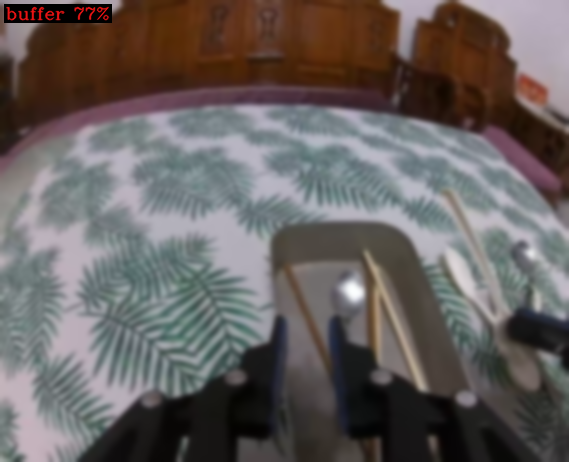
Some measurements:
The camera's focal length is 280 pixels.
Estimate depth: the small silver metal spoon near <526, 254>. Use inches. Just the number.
10.7
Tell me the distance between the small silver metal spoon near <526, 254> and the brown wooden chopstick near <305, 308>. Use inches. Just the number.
12.4
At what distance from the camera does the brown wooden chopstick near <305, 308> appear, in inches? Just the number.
9.1
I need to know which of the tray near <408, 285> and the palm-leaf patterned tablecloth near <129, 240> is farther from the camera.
palm-leaf patterned tablecloth
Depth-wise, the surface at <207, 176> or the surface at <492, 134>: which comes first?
surface at <207, 176>
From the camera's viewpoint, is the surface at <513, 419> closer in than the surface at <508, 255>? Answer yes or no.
Yes
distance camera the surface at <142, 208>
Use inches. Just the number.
12.8
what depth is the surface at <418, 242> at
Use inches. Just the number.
11.8
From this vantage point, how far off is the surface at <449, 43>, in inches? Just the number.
38.9
